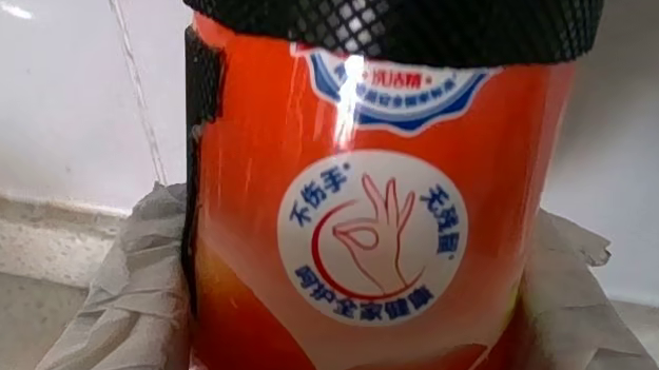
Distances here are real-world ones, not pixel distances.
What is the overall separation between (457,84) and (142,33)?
0.555 ft

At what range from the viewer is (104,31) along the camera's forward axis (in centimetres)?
23.0

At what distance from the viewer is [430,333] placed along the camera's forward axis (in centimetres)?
9.8

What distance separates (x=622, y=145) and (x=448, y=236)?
0.160 m

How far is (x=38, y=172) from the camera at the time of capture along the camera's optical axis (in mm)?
278

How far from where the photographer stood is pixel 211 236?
0.104 meters

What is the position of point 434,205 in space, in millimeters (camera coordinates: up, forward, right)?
(-3, 90, 13)

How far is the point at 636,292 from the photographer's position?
0.918ft

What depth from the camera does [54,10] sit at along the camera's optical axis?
0.745ft

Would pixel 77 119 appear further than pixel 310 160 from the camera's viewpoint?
Yes

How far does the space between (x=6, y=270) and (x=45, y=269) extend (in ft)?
0.077

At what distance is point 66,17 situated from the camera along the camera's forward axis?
0.749 ft

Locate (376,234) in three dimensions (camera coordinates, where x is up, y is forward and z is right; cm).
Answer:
(-0.7, 9.1, 0.6)

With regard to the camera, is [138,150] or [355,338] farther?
[138,150]

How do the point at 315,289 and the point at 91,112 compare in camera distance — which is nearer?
the point at 315,289

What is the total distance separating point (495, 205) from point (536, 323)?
0.091 feet

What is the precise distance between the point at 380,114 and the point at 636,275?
0.225m

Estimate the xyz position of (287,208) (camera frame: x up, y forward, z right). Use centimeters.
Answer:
(-0.3, 9.2, -0.6)

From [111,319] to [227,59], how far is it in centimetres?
4.5

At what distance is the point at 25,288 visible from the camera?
0.310m

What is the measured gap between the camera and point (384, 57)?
0.082 metres
